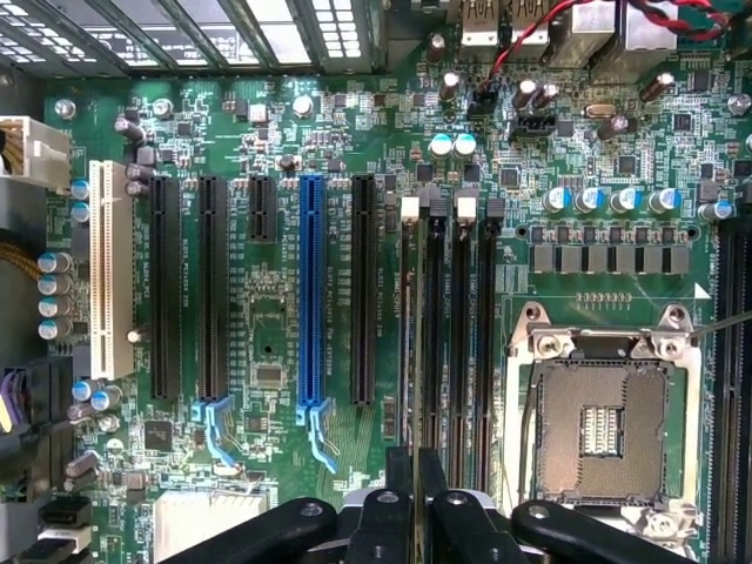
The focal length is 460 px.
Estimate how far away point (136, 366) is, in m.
0.195
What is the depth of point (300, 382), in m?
0.184
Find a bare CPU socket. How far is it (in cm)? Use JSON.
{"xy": [604, 430], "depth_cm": 18.5}
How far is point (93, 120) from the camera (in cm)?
19.2
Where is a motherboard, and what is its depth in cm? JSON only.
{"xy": [272, 342], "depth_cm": 19.2}
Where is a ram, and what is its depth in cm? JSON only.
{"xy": [409, 342], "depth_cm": 18.8}
